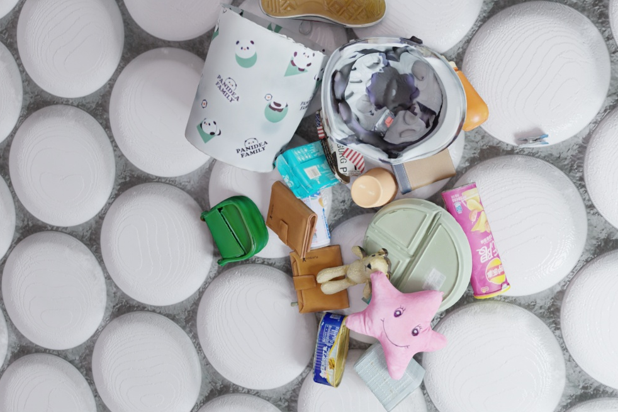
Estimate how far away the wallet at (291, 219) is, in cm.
114.1
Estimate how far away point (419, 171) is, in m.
1.10
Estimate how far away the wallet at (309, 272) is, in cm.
117.8
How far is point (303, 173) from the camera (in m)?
1.09
